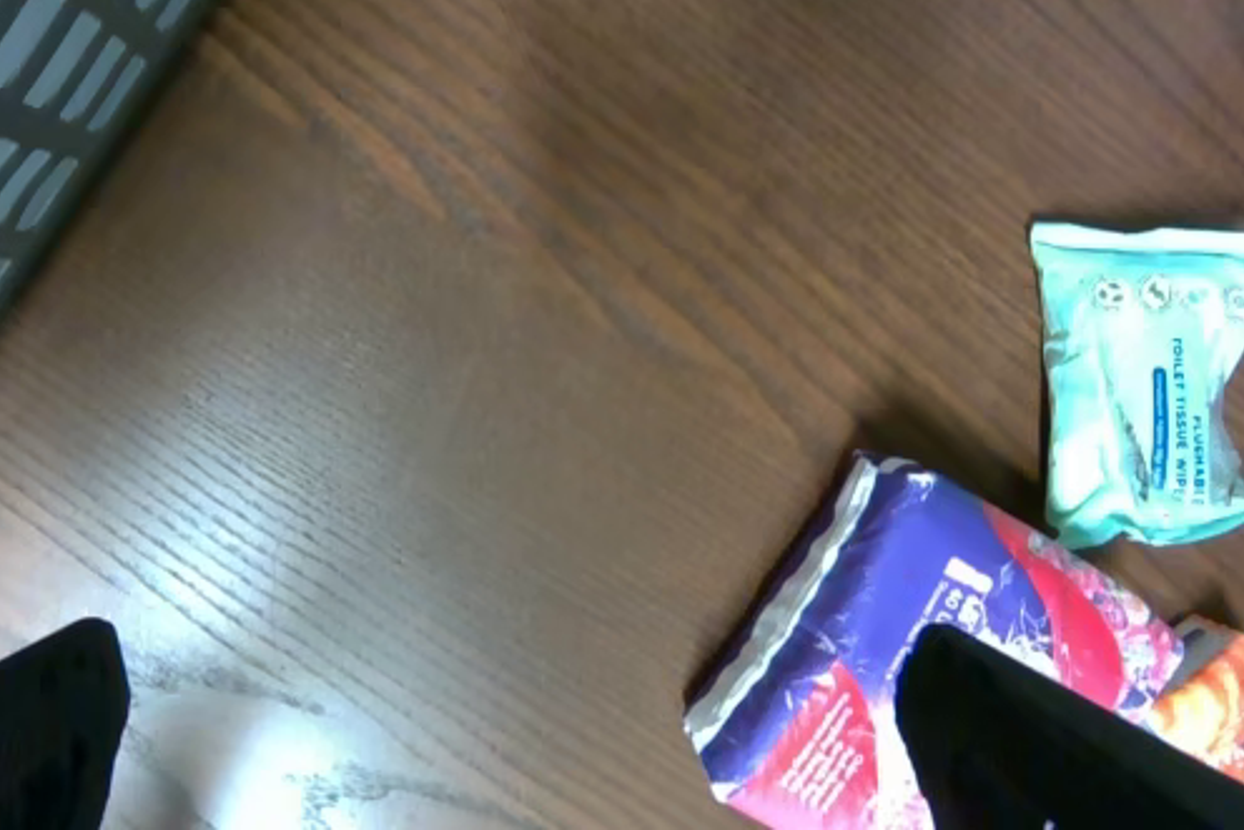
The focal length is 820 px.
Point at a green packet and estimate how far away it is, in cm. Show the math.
Position in the image: (1157, 292)
Endpoints: (1151, 543), (1165, 230)
Span in the image = sqrt((1165 - 1151)^2 + (543 - 230)^2) = 313 px
Real span: about 11.6 cm
Distance = focal length * real span / span in the image = 820 * 11.6 / 313 = 30.4 cm
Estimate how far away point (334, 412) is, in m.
0.303
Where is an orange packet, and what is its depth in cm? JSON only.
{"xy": [1217, 715], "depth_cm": 30.7}
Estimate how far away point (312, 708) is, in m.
0.313
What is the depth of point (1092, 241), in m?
0.305
